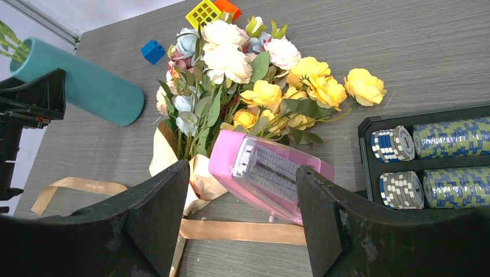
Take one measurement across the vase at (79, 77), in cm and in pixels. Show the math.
Real size ≈ 8.0 cm
Opposite edges: (69, 101), (87, 62)
Size in the image = √((87 - 69)² + (101 - 62)²) = 43 px
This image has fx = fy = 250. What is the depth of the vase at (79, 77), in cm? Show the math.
Depth = focal length × real size / size in the image = 250 × 8.0 / 43 = 46.5 cm
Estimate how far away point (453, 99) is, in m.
0.32
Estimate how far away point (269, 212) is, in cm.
33.2
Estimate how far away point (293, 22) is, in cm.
46.6
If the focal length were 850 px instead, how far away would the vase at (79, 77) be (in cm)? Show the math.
Depth = focal length × real size / size in the image = 850 × 8.0 / 43 = 158.1 cm
